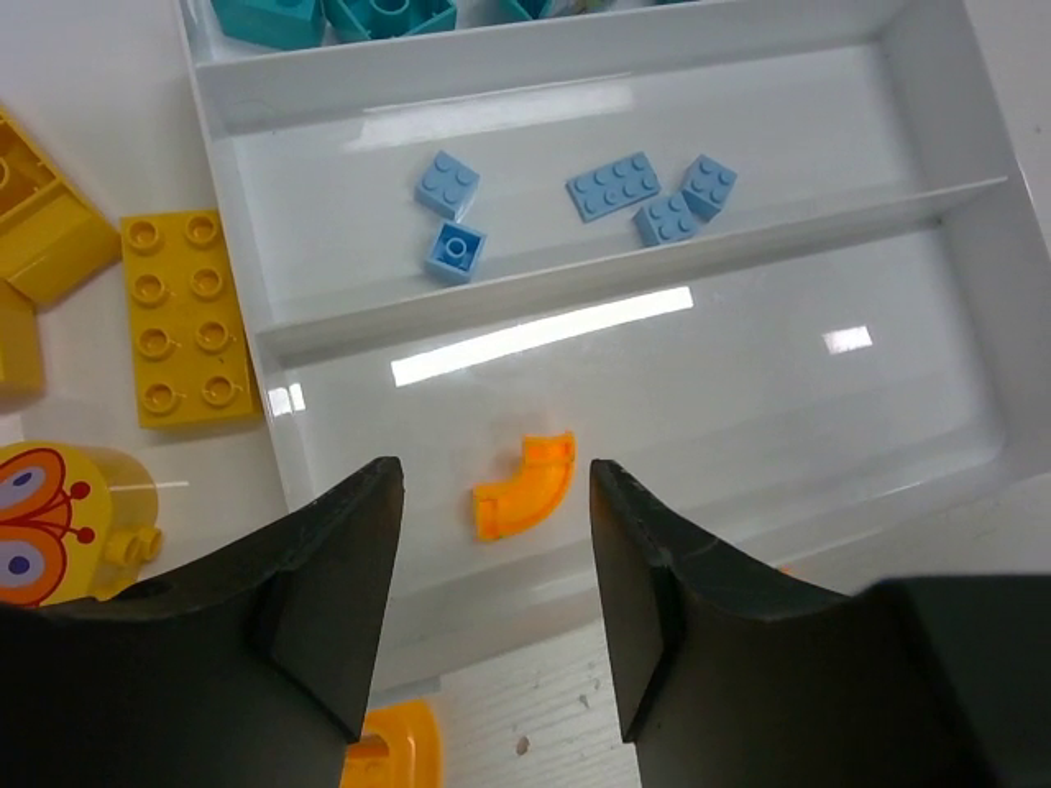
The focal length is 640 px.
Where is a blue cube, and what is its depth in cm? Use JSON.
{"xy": [454, 255], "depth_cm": 20.8}
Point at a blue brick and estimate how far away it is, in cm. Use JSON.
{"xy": [626, 181], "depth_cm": 23.1}
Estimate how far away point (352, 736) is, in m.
0.109
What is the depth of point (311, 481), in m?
0.202
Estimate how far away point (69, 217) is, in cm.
18.5
